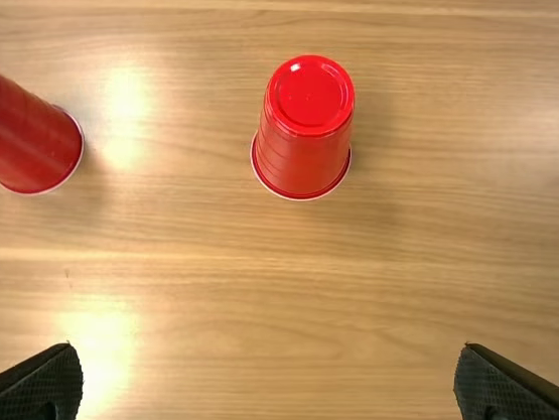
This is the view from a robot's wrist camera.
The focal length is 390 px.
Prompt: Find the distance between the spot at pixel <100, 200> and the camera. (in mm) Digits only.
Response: 375

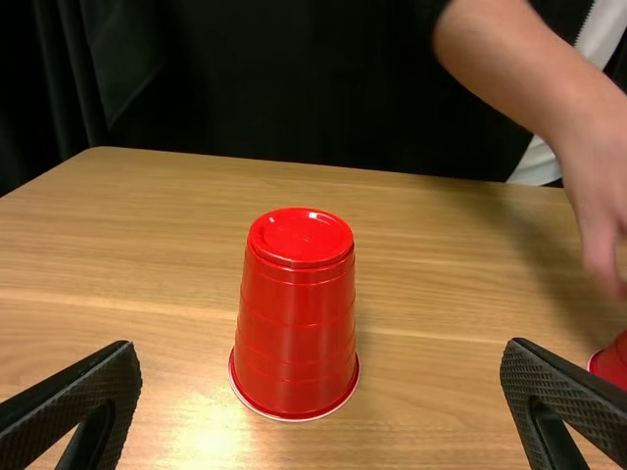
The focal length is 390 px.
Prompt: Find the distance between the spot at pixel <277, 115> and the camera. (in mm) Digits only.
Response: 648

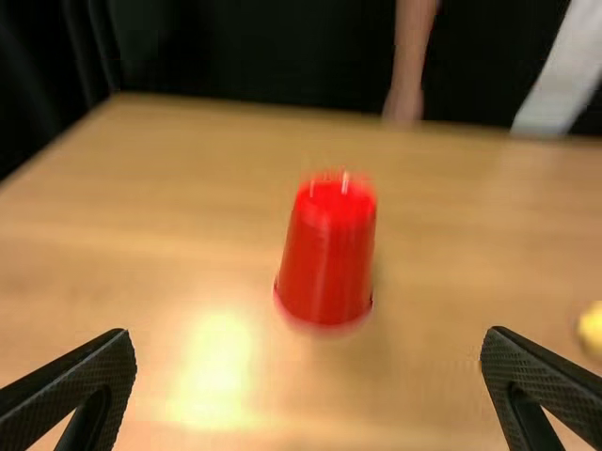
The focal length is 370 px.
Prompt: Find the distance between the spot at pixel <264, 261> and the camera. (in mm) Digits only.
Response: 386

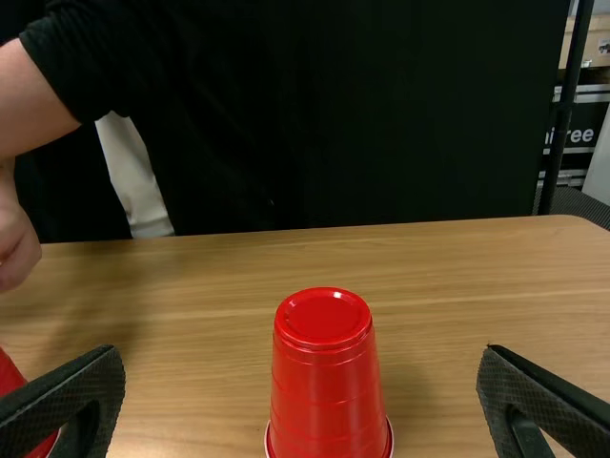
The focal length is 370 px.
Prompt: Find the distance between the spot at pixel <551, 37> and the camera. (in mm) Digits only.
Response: 675

